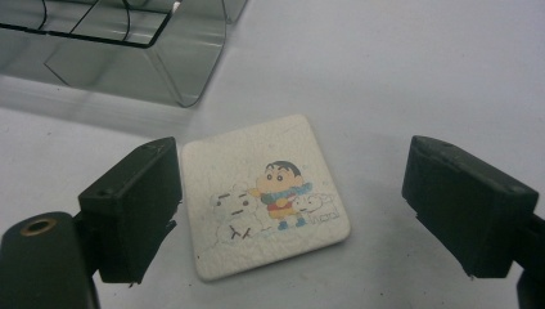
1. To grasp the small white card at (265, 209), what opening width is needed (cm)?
5.7 cm
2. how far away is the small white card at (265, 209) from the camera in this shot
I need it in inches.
4.2 in
